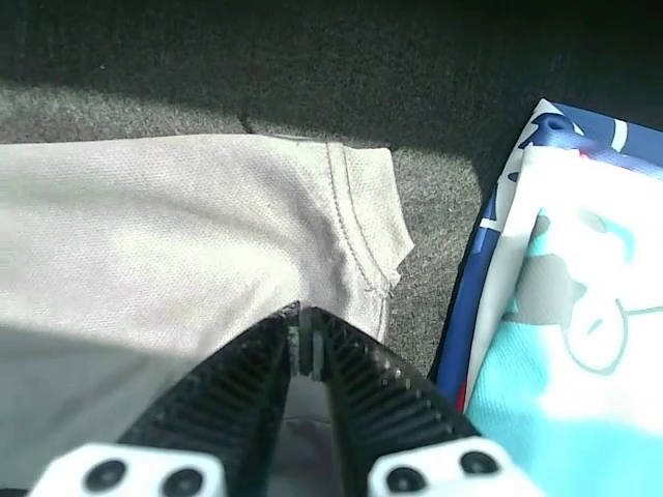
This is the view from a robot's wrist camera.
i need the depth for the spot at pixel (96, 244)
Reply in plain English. The spot at pixel (96, 244) appears at a camera distance of 0.196 metres.
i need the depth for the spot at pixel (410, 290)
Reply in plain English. The spot at pixel (410, 290) appears at a camera distance of 0.221 metres.
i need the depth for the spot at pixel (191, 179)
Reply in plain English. The spot at pixel (191, 179) appears at a camera distance of 0.192 metres.
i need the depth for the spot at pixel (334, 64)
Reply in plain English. The spot at pixel (334, 64) appears at a camera distance of 0.212 metres.
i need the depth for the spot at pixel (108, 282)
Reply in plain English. The spot at pixel (108, 282) appears at a camera distance of 0.196 metres.
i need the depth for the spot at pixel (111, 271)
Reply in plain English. The spot at pixel (111, 271) appears at a camera distance of 0.196 metres.
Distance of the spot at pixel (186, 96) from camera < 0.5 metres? Yes
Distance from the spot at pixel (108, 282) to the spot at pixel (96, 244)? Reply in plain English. The distance from the spot at pixel (96, 244) to the spot at pixel (108, 282) is 0.016 metres.
